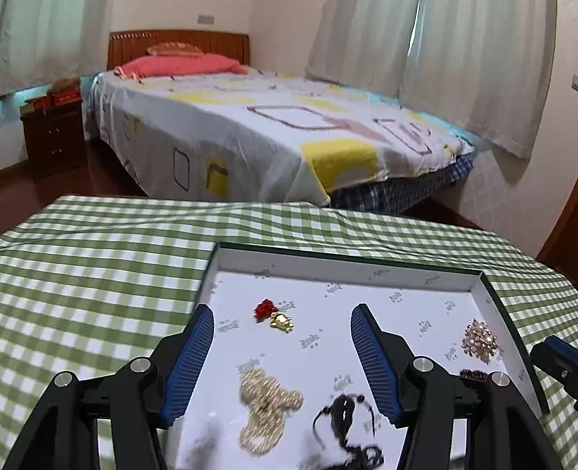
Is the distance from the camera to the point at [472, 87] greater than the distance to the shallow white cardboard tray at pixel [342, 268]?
Yep.

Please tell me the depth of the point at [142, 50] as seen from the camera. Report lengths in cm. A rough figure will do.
Approx. 162 cm.

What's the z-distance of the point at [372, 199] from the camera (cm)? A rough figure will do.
Approx. 60 cm.

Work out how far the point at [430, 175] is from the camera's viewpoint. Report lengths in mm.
Approx. 934 mm.

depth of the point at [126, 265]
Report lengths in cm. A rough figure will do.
Approx. 26 cm.

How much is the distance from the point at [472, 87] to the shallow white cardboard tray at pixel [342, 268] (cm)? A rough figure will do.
Approx. 153 cm.

